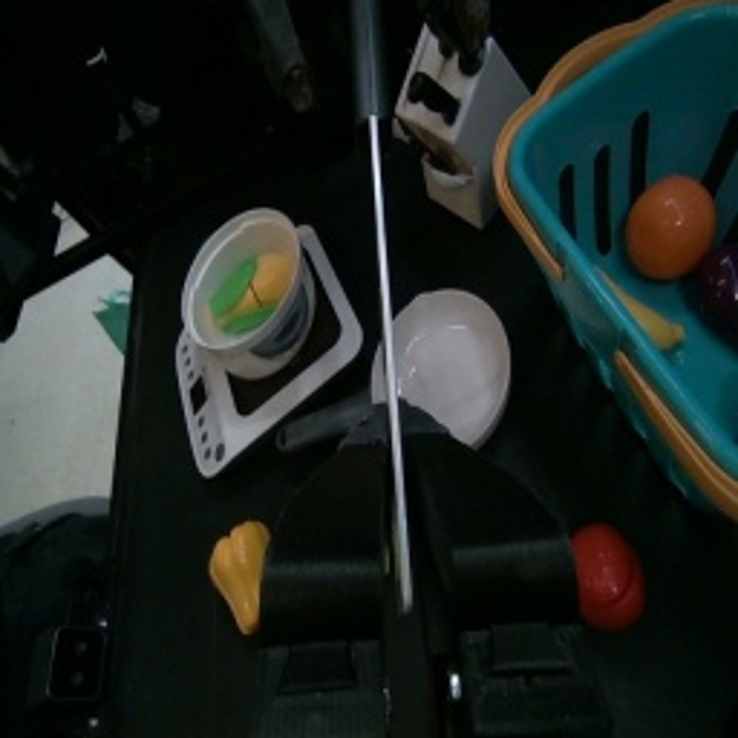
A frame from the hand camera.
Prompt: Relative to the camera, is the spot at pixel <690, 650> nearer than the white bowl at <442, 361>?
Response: Yep

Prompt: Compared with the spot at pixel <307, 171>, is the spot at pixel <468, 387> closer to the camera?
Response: Yep

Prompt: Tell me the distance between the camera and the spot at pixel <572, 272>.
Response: 10.0 in

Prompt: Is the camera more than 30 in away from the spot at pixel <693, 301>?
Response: Nope

